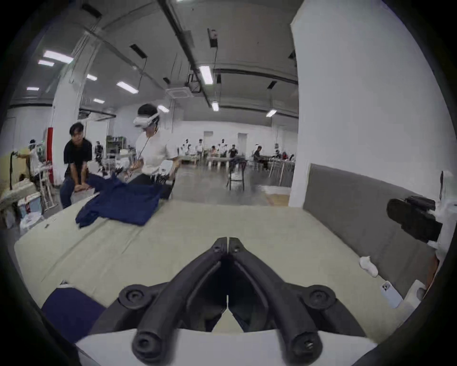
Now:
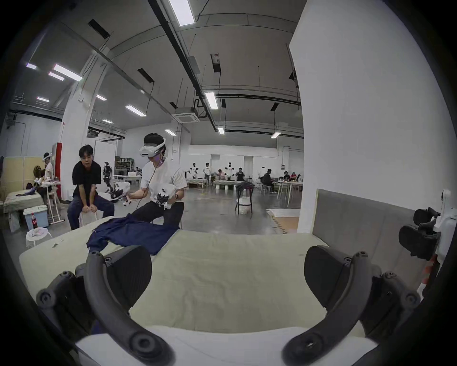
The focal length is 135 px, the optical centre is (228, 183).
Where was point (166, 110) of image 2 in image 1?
[158, 86]
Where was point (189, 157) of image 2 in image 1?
[181, 133]
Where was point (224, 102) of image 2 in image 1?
[219, 78]
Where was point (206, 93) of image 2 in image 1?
[201, 67]
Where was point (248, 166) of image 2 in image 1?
[242, 143]
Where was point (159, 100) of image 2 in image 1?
[152, 76]
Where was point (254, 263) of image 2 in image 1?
[243, 230]
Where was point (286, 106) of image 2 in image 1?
[283, 85]
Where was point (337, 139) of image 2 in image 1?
[332, 115]
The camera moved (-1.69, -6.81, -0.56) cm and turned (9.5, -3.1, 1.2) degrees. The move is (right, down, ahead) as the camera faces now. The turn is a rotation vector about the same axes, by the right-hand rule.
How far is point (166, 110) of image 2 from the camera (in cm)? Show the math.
Match in image 1: (158, 86)
Lens distortion: too large to triangulate
Estimated depth ≈ 632.7 cm
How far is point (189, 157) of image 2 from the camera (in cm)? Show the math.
Match in image 1: (181, 133)
Lens distortion: small
Without the rotation = (181, 133) rotated by (-9.5, 3.1, -1.2) degrees = (190, 159)
Shift in y = 159 − 157 = 2 px, too small to triangulate
Estimated depth ≈ 880.2 cm
